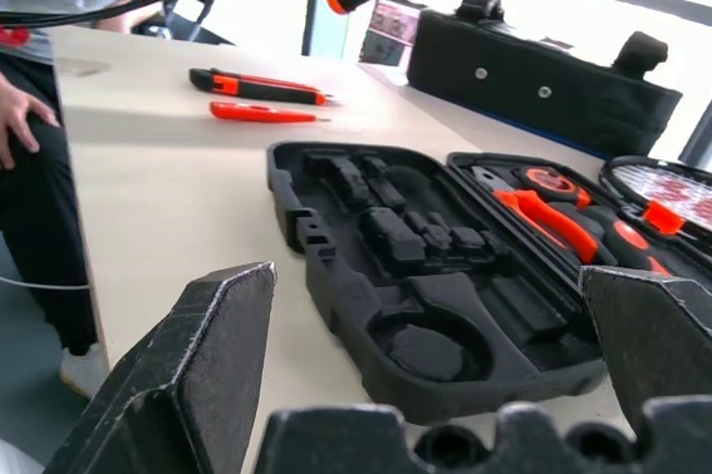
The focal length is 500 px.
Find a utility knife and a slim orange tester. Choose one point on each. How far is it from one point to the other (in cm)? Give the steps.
Utility knife: at (258, 84), depth ≈ 49.3 cm
Slim orange tester: at (265, 113), depth ≈ 45.1 cm
Offset in the image plane ≈ 4.6 cm
Depth offset = 49.3 - 45.1 = 4.2 cm
Straight-line distance = √(offset in the image plane² + depth offset²) = √(4.6² + 4.2²) = 6.2 cm
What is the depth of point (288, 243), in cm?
28.4
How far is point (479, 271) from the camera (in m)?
0.29
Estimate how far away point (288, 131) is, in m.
0.46
